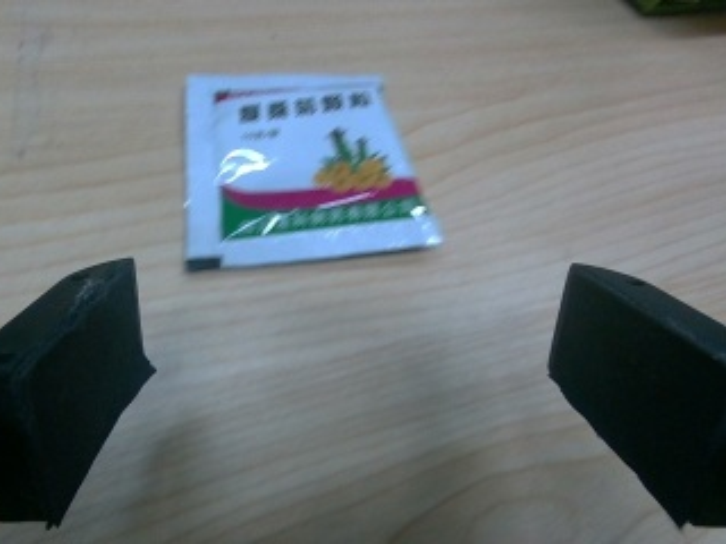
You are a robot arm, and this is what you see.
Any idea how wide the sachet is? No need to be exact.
About 7 centimeters
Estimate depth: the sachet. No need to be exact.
About 15 centimeters
